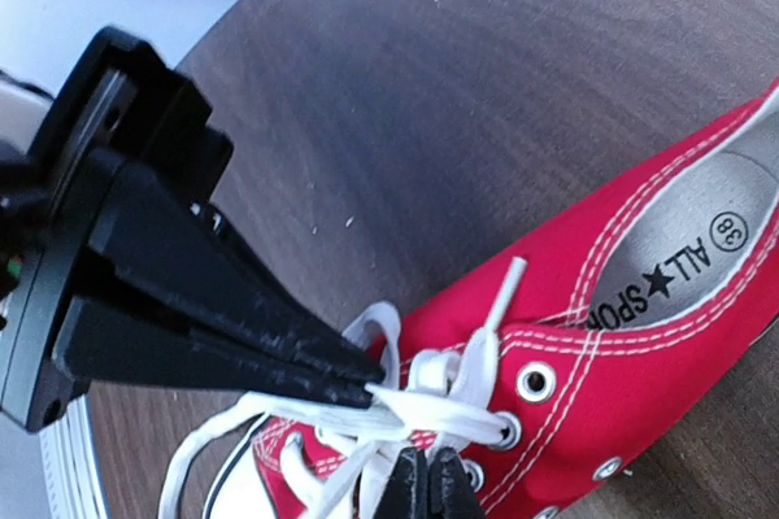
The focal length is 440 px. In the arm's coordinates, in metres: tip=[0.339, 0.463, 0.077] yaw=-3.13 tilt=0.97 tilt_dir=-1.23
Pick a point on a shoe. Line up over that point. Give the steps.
Shoe: at (561, 356)
Spot straight below the gripper: (502, 454)
Gap right in the picture ≈ 0.032 m
Gap up in the picture ≈ 0.023 m
Picture right, in the arm's axes = (cos(yaw), sin(yaw)) = (cos(-3.13), sin(-3.13)) = (-1.000, -0.012)
Picture up, in the arm's axes = (-sin(yaw), cos(yaw)) = (0.012, -1.000)
Move = gap right * picture right + gap up * picture up = 0.032 * (-1.000, -0.012) + 0.023 * (0.012, -1.000) = (-0.032, -0.023) m
New position = tip + move = (0.339, 0.463) + (-0.032, -0.023) = (0.307, 0.440) m
Distance to move = sqrt((-0.032)^2 + (-0.023)^2) = 0.039 m
Lined up already (within 0.02 m)? 0.039 >= 0.02, so no
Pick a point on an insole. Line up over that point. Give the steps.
Insole: at (693, 235)
Spot straight below the gripper: (502, 454)
Gap right in the picture ≈ 0.076 m
Gap up in the picture ≈ 0.057 m
Picture right, in the arm's axes = (cos(yaw), sin(yaw)) = (cos(-3.13), sin(-3.13)) = (-1.000, -0.012)
Picture up, in the arm's axes = (-sin(yaw), cos(yaw)) = (0.012, -1.000)
Move = gap right * picture right + gap up * picture up = 0.076 * (-1.000, -0.012) + 0.057 * (0.012, -1.000) = (-0.075, -0.058) m
New position = tip + move = (0.339, 0.463) + (-0.075, -0.058) = (0.264, 0.405) m
Distance to move = sqrt((-0.075)^2 + (-0.058)^2) = 0.095 m
Lined up already (within 0.02 m)? 0.095 >= 0.02, so no
